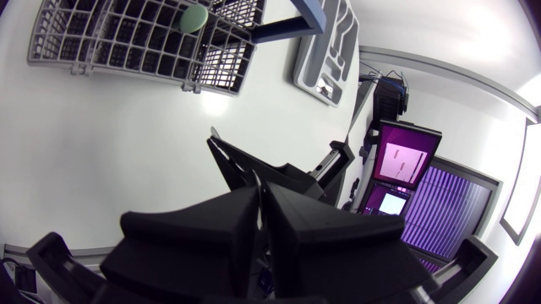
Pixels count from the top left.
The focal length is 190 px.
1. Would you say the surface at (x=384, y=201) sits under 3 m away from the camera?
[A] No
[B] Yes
[B] Yes
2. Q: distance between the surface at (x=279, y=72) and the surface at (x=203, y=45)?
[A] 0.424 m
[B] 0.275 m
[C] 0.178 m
[B] 0.275 m
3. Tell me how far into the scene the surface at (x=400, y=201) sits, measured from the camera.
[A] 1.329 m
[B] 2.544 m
[A] 1.329 m
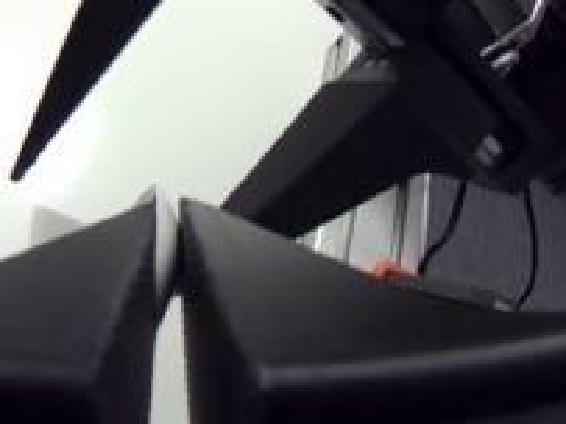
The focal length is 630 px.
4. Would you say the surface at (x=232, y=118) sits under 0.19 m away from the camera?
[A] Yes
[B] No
[B] No
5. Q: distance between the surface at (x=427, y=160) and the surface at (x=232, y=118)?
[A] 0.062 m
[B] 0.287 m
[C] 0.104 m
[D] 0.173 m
[B] 0.287 m
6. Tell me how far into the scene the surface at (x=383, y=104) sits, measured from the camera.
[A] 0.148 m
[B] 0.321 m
[A] 0.148 m
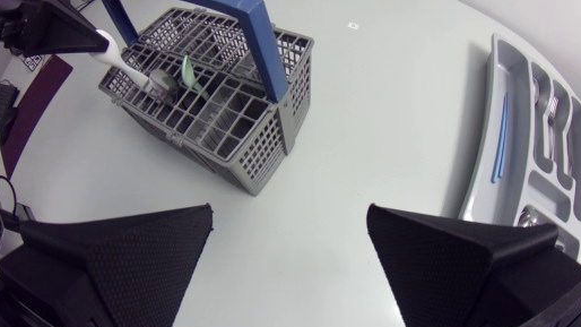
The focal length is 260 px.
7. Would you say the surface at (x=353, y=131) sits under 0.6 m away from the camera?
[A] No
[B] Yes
[B] Yes
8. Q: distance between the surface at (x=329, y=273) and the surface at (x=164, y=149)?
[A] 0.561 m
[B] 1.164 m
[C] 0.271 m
[C] 0.271 m
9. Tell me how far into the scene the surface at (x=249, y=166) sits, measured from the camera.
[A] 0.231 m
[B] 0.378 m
[A] 0.231 m
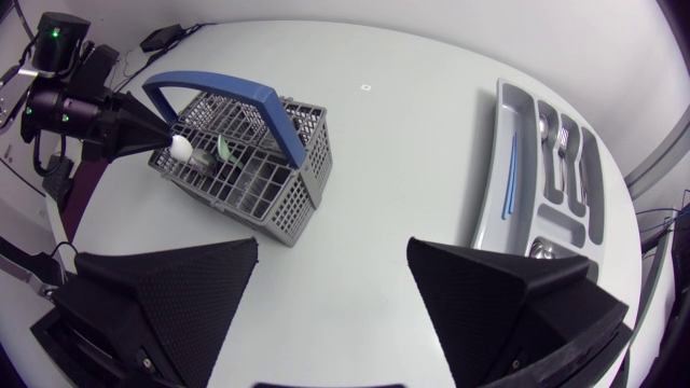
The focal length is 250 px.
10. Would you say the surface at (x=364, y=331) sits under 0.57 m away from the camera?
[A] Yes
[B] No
[A] Yes
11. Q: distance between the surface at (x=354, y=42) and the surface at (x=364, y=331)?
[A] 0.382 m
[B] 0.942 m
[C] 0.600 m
[C] 0.600 m
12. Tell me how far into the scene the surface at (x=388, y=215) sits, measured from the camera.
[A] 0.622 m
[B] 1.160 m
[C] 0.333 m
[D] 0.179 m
[C] 0.333 m
